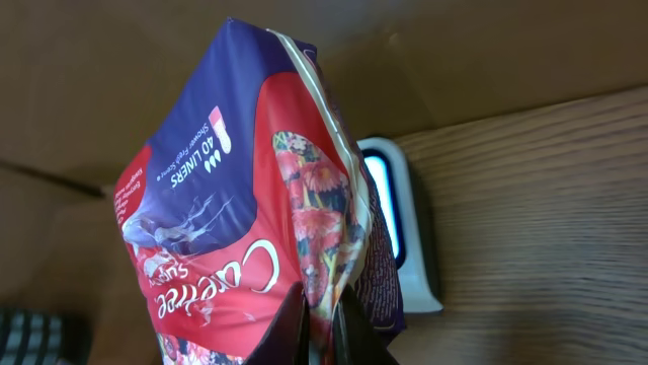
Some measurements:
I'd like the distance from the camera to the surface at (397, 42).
22.3 centimeters.

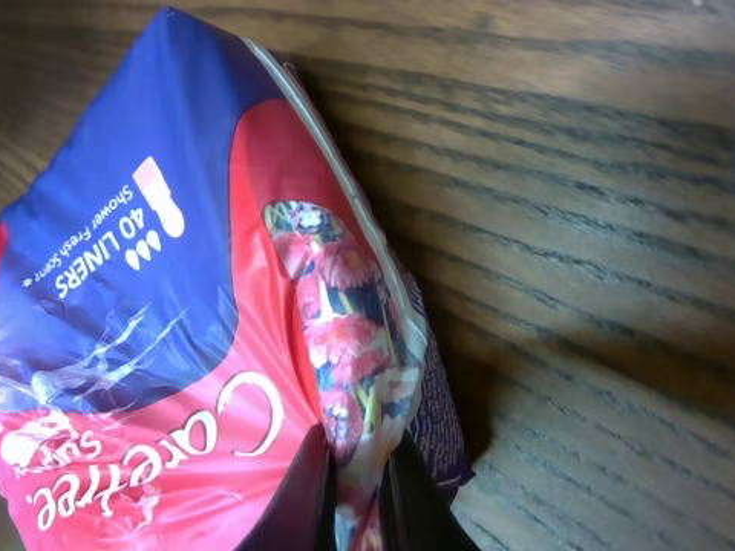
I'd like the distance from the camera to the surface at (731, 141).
9.0 centimeters.

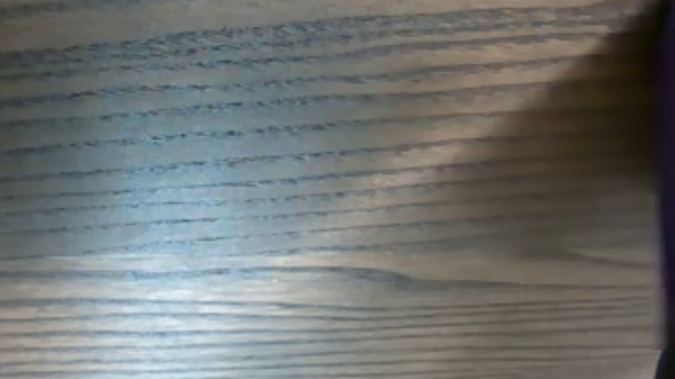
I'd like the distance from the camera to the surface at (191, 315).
17.9 centimeters.

